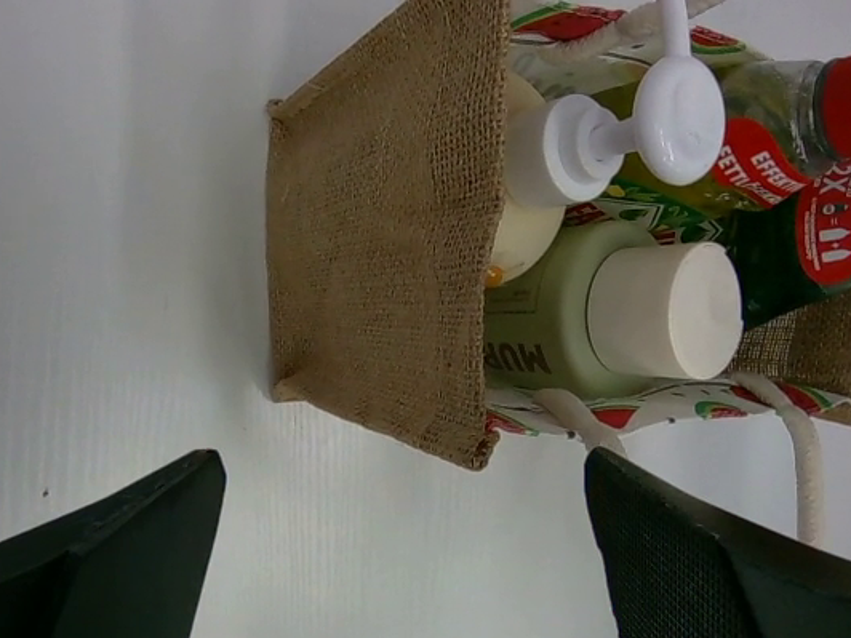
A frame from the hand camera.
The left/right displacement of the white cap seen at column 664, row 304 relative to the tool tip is 8.6 cm right.
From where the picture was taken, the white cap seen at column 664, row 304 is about 20.1 cm away.
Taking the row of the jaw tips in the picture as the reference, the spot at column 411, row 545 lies below it.
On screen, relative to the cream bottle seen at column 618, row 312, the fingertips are lower.
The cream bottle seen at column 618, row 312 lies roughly 10.9 cm from the fingertips.
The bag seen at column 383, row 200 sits 9.7 cm from the gripper's fingertips.
